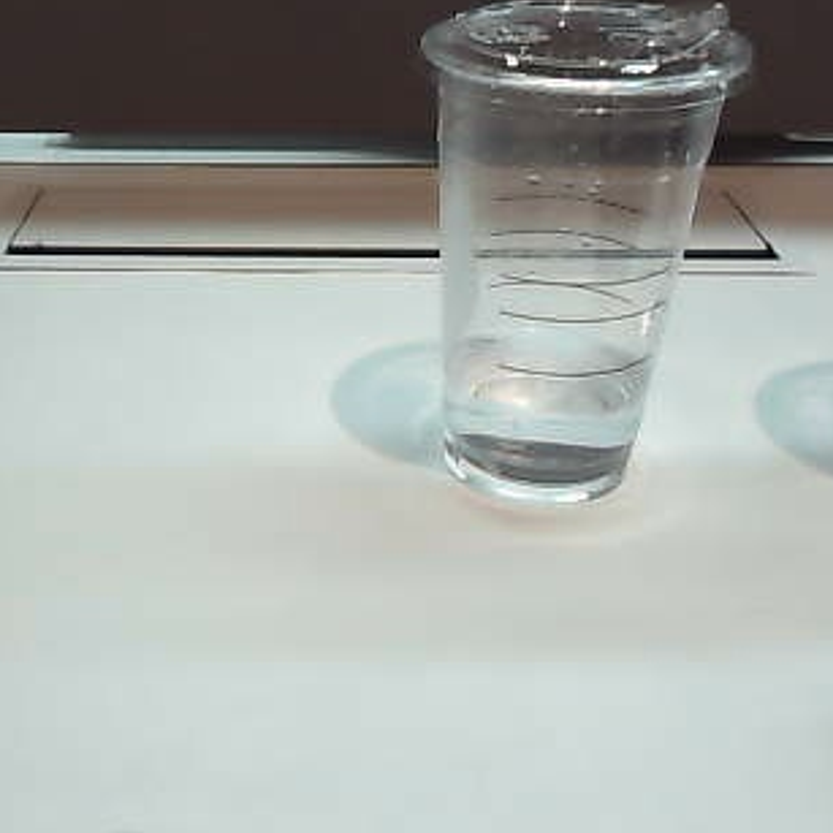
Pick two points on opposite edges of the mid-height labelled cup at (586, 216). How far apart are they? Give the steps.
Actual size: about 16.1 cm
Edge pixels: (586, 1), (586, 497)
Size in the image = 497 - 1 = 496 px
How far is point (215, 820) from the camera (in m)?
0.300
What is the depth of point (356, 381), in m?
0.496
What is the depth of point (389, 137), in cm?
69.1
